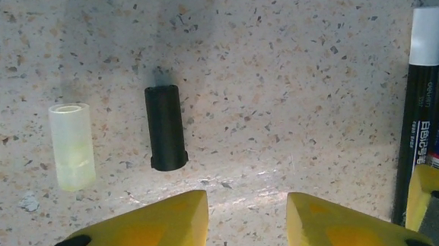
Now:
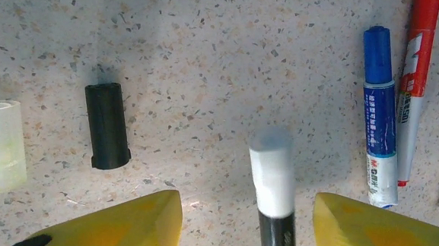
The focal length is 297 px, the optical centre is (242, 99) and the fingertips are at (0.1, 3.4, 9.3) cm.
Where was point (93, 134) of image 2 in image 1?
[151, 135]
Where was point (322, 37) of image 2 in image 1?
[386, 31]
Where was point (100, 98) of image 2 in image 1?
[158, 100]
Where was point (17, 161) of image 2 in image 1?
[87, 161]
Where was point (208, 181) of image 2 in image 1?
[264, 184]
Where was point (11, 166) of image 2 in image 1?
[82, 166]
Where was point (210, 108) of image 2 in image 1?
[267, 108]
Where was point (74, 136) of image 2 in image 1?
[136, 137]
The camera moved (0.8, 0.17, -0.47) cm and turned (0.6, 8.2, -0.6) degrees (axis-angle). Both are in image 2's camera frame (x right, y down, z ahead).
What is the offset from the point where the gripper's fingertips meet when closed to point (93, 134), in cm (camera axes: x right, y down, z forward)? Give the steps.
Same point in image 1: (151, 135)
Lens distortion: too large to triangulate
Estimated depth ≈ 13.0 cm
Right of the camera = (x - centre x) · depth / focal length = (93 - 242) · 13.0 / 297 = -6.5 cm
Down from the camera = (y - centre y) · depth / focal length = (134 - 99) · 13.0 / 297 = 1.5 cm
From the fingertips = (right, down, depth) - fingertips = (-6.5, 1.5, 13.0) - (0.1, 3.4, 9.3) = (-6.6, -1.9, 3.7) cm
Is that point where the fingertips would close? no
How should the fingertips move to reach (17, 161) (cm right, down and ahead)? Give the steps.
Same point in image 1: (87, 161)
Lens distortion: small, but the parallax is too slight for a reliable depth
Estimated depth ≈ 12.1 cm
Right of the camera ≈ -9.3 cm
Down from the camera ≈ 2.6 cm
From the fingertips = (right, down, depth) - fingertips = (-9.3, 2.6, 12.1) - (0.1, 3.4, 9.3) = (-9.4, -0.8, 2.8) cm
Is that point where the fingertips would close? no
